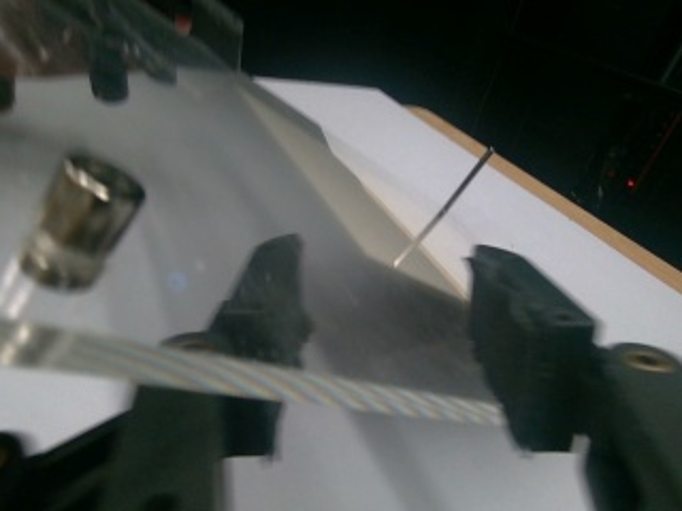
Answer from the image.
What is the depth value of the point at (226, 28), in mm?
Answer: Depth: 231 mm.
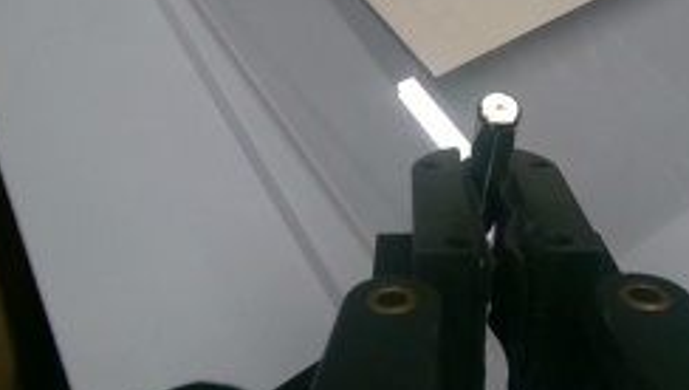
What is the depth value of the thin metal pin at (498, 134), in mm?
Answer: Depth: 91 mm.
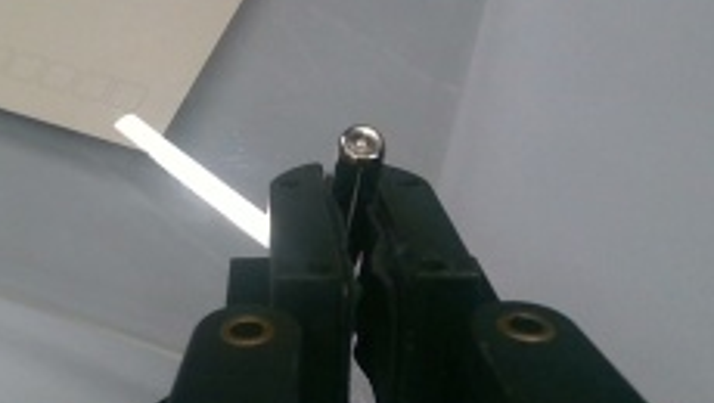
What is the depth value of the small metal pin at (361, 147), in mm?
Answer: Depth: 97 mm.
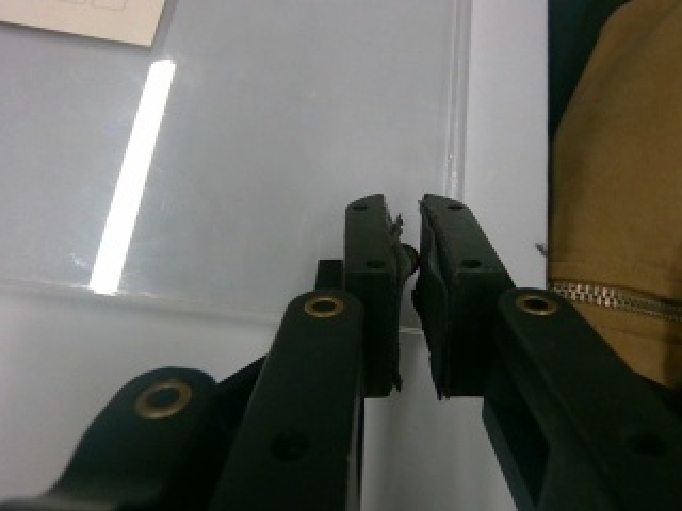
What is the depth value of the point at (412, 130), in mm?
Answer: Depth: 130 mm.
